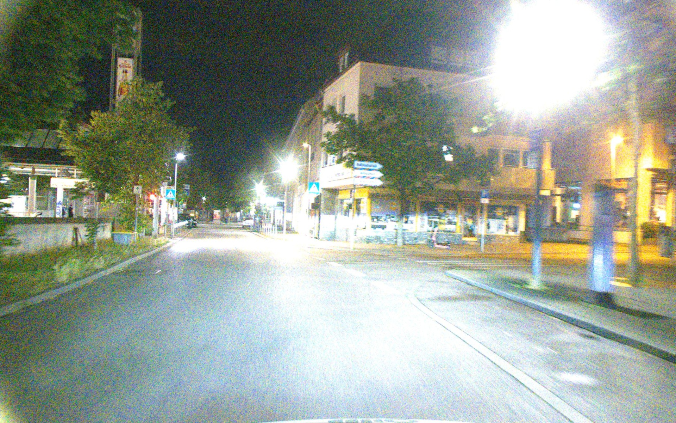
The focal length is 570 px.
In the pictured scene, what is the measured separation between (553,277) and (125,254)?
12003 mm

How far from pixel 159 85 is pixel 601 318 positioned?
2034 cm

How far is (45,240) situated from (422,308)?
12706 millimetres

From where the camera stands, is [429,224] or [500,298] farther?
[429,224]

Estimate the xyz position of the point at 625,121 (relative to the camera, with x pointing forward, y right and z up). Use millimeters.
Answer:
(14742, 7301, 2146)

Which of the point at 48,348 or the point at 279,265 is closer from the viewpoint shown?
the point at 48,348

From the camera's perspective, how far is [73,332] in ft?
23.3

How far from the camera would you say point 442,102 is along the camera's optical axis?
28707 millimetres

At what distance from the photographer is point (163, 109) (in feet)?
78.9

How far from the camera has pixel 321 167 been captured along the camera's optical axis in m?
39.0

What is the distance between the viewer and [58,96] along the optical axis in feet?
33.6

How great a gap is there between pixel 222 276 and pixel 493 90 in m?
25.2

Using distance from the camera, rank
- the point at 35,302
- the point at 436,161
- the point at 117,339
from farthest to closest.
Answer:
the point at 436,161
the point at 35,302
the point at 117,339

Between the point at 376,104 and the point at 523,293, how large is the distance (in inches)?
808

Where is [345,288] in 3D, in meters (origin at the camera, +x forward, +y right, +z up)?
(11.40, 0.04, -1.53)

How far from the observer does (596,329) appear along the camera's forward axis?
7552mm

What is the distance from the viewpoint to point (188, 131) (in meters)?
25.1

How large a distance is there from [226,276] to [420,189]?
1771 centimetres

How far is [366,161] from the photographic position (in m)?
26.6

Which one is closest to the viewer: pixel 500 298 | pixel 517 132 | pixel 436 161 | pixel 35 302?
pixel 35 302

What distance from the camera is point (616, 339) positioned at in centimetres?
705

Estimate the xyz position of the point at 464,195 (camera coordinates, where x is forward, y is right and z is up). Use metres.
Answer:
(32.85, 6.99, 0.67)

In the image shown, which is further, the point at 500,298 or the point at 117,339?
the point at 500,298
